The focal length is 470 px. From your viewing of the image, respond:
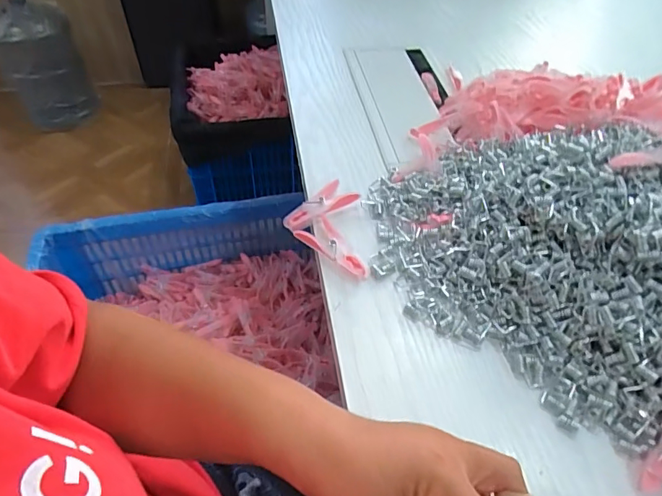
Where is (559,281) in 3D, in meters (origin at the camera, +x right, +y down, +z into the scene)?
(0.181, 0.027, 0.369)

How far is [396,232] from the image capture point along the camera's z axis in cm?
45.0

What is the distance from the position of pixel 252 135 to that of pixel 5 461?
3.441 feet

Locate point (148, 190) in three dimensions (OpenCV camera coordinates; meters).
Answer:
(-0.622, -0.198, 1.596)

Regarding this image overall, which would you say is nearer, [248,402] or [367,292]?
[248,402]

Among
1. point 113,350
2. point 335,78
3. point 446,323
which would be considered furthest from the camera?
point 335,78

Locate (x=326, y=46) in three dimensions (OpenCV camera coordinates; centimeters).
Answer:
(-0.6, -29.2, 67.6)

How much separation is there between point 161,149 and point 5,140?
2.237 feet

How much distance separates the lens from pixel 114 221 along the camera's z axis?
0.91 meters

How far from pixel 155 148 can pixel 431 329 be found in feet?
5.21

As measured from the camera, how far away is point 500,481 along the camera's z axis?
25.0cm

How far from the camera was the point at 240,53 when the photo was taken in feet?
4.42

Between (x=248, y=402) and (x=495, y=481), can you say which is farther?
(x=248, y=402)

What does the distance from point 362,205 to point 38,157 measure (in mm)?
1783

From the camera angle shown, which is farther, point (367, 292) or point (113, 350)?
point (367, 292)

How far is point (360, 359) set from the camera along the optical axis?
374mm

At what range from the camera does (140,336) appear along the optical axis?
319mm

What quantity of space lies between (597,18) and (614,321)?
46.41 inches

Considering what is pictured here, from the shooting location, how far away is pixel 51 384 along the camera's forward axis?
26.1cm

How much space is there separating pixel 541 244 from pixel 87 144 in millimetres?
1760

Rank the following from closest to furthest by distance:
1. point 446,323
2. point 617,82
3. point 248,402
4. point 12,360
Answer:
point 12,360 < point 248,402 < point 446,323 < point 617,82

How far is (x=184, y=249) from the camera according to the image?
987 mm

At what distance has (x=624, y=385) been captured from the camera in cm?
33.5
